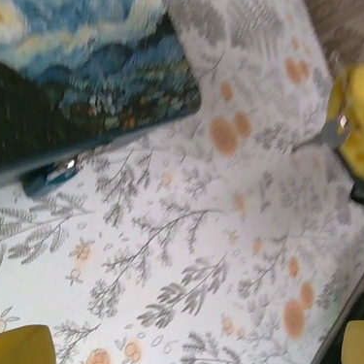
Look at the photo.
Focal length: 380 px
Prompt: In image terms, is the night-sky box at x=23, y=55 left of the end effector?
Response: Yes

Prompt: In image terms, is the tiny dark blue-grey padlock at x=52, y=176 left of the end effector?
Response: Yes

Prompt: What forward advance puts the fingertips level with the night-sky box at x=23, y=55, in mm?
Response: 100 millimeters

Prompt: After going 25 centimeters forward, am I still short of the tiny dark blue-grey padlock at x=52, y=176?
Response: No

